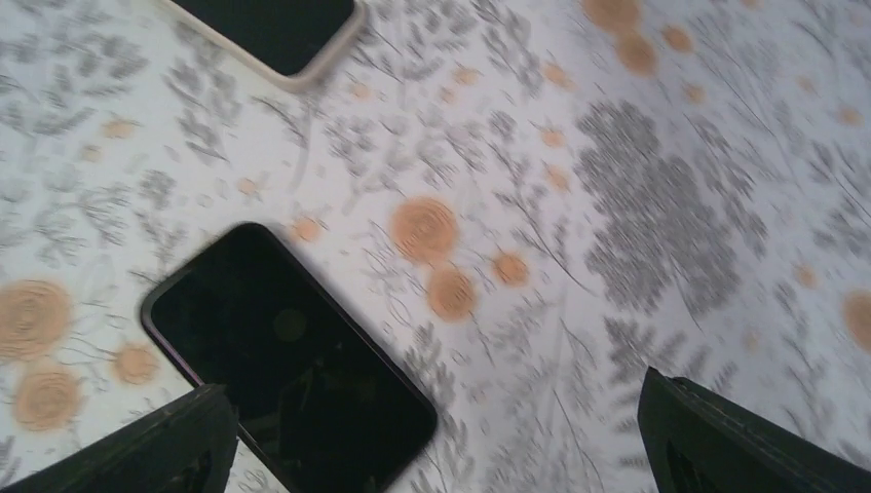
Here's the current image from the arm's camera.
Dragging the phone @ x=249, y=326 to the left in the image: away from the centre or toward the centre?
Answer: away from the centre
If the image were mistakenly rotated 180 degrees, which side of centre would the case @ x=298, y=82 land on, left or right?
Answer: right
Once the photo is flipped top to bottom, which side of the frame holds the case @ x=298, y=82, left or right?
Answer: left
